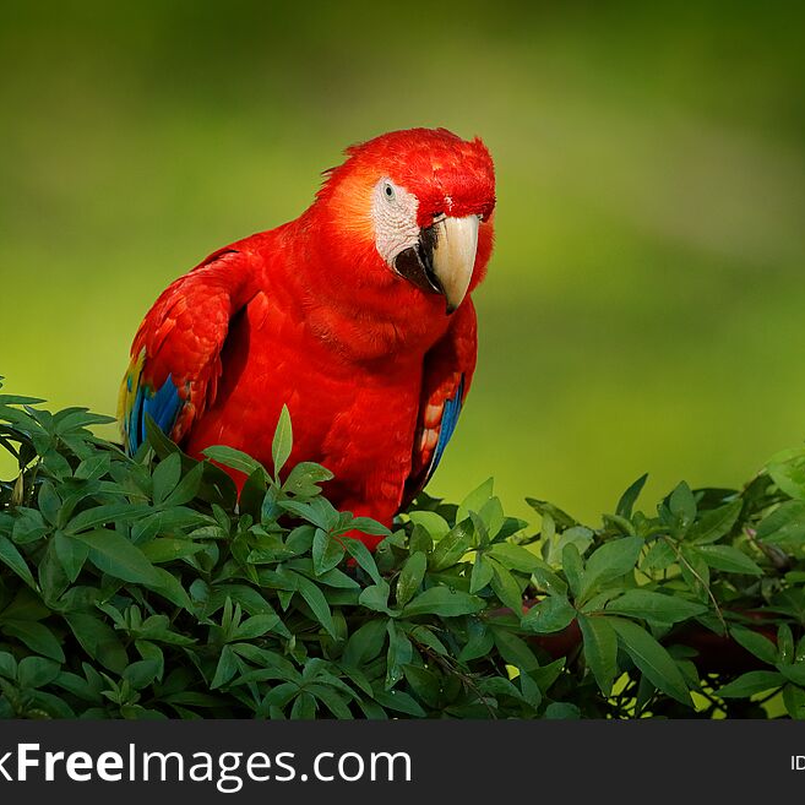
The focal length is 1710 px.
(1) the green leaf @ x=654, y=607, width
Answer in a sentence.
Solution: The width of the green leaf @ x=654, y=607 is 2 cm.
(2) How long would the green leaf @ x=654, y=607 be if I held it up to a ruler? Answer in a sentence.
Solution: Measured along its longest side, the green leaf @ x=654, y=607 is about 7 cm.
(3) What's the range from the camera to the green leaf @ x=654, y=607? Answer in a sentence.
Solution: The estimated depth of the green leaf @ x=654, y=607 from the camera is 122 cm.
